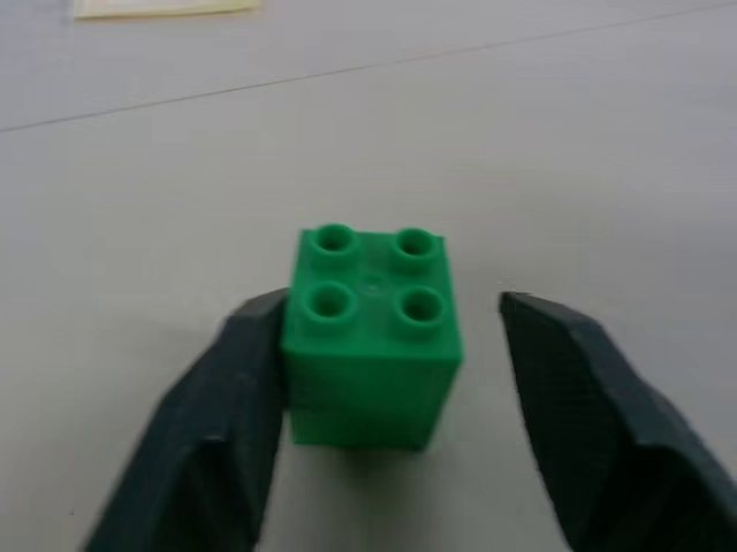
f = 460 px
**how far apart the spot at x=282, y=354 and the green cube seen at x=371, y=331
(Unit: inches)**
approx. 0.7 inches

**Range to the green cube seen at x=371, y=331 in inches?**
approx. 3.1 inches

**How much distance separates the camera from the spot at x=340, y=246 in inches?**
approx. 3.8 inches

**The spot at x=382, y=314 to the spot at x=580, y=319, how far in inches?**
approx. 1.3 inches

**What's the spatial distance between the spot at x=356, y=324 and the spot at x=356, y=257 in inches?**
approx. 0.6 inches

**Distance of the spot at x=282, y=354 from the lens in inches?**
approx. 3.2 inches

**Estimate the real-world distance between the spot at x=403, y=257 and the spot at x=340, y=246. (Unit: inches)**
approx. 0.6 inches

